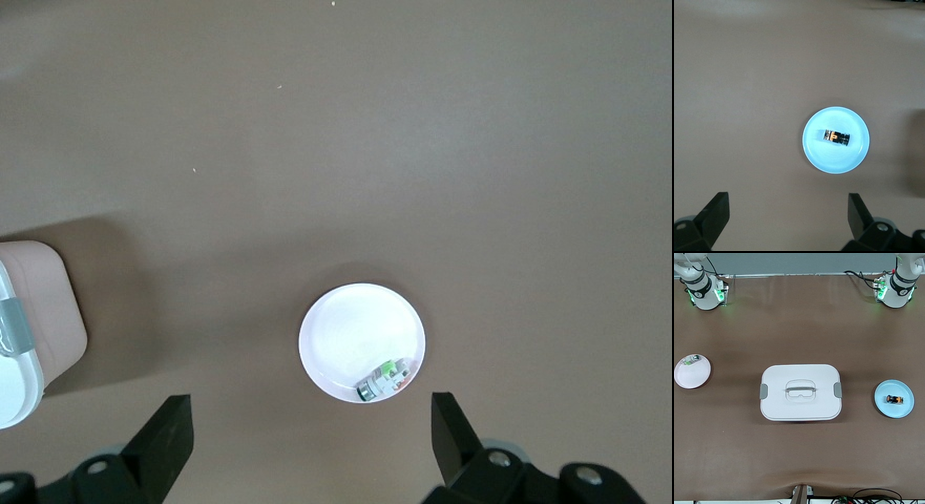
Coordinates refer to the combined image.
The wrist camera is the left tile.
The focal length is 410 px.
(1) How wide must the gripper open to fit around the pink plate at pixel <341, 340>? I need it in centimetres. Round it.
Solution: It's about 18 centimetres across.
